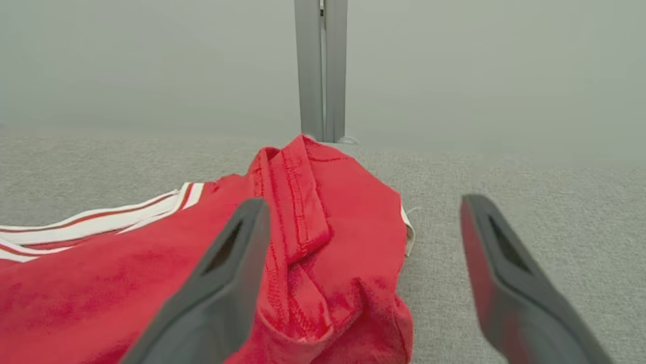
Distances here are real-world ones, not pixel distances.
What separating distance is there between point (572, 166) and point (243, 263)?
420mm

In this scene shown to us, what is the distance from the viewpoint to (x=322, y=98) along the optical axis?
2.521 feet

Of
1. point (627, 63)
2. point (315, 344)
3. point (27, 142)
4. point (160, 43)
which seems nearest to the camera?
point (315, 344)

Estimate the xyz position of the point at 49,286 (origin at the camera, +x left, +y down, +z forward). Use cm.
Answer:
(12.7, 4.9, 22.7)

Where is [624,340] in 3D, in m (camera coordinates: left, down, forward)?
(-0.163, 0.086, 0.249)

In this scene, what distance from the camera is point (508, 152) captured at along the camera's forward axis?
2.447ft

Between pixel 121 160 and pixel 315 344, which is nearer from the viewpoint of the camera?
pixel 315 344

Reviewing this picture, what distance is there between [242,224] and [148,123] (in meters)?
0.806

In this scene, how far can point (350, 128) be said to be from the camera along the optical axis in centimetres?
78.5

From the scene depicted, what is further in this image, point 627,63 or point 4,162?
point 627,63

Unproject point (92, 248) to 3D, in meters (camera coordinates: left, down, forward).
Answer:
(0.117, 0.034, 0.247)

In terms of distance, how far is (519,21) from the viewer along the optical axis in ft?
2.140

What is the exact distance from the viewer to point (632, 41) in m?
0.634

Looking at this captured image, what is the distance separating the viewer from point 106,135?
496 mm

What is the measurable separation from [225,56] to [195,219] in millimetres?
533

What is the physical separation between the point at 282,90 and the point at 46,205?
1.513ft

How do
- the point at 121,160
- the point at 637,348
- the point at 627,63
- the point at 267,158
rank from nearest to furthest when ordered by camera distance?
the point at 637,348 < the point at 267,158 < the point at 121,160 < the point at 627,63

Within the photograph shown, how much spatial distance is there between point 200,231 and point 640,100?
683 millimetres

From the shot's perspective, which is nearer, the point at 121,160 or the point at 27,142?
the point at 121,160

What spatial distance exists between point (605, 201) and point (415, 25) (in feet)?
1.332

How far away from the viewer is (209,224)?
0.279 metres

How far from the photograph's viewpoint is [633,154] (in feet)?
2.324

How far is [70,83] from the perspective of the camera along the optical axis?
840mm
